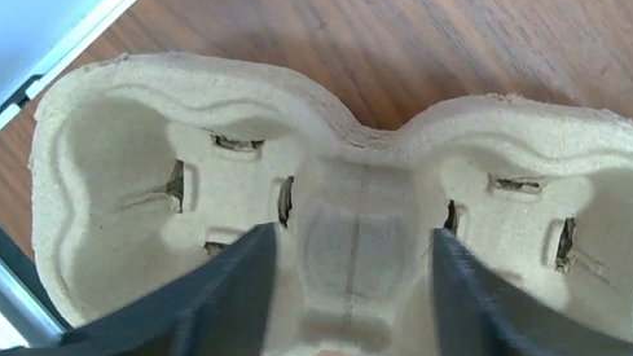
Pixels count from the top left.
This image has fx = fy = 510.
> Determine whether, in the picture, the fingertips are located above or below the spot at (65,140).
The fingertips appear below the spot at (65,140) in the picture.
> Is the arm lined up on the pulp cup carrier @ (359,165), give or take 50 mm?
Yep
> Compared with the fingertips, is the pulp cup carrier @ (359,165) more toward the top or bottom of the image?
The pulp cup carrier @ (359,165) is nearer the top of the image than the fingertips.
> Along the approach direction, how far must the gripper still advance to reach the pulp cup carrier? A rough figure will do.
7 mm in the pointing direction.
